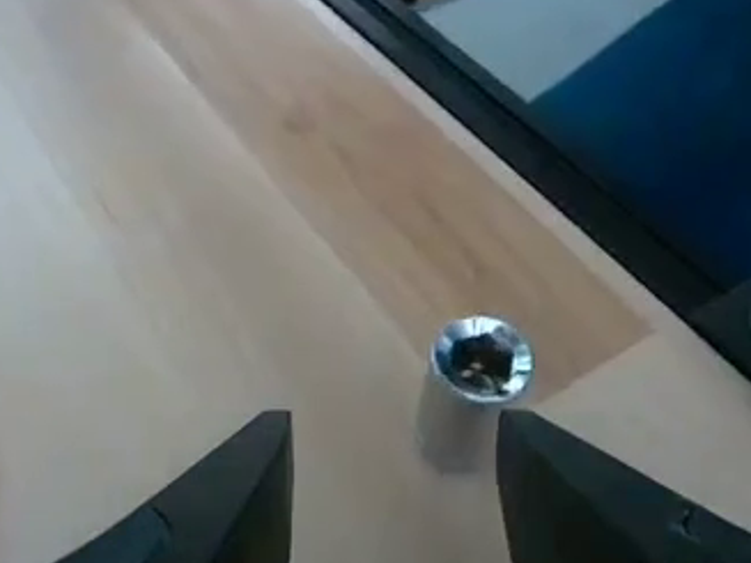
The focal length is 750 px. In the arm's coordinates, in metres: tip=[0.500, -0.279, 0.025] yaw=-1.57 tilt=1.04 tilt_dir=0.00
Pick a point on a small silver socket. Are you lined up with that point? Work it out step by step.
Small silver socket: pixel (478, 366)
Going straight down, the gripper lands at: (397, 524)
Gap right in the image: about 0.013 m
Gap up in the image: about 0.016 m
Image right, in the arm's axes = (cos(yaw), sin(yaw)) = (cos(-1.57), sin(-1.57)) = (0.001, -1.000)
Image up, in the arm's axes = (-sin(yaw), cos(yaw)) = (1.000, 0.001)
Move = gap right * image right + gap up * image up = 0.013 * (0.001, -1.000) + 0.016 * (1.000, 0.001) = (0.016, -0.013) m
Target = tip + move = (0.500, -0.279) + (0.016, -0.013) = (0.516, -0.292) m
Length of the move = sqrt(0.016^2 + (-0.013)^2) = 0.021 m
Lined up (within 0.02 m)? 0.021 >= 0.02, so no
